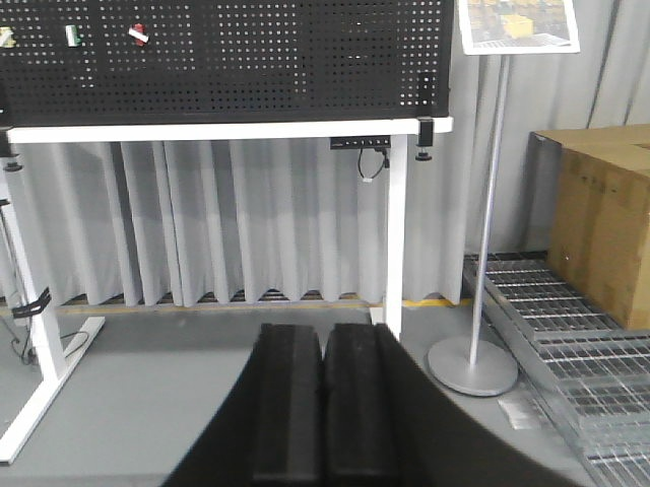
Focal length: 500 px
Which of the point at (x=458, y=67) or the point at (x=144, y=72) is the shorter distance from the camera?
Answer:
the point at (x=144, y=72)
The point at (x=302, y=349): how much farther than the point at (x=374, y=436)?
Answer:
about 0.02 m
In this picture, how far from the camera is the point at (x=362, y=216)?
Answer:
about 1.87 m
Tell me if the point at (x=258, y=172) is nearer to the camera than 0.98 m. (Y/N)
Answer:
N
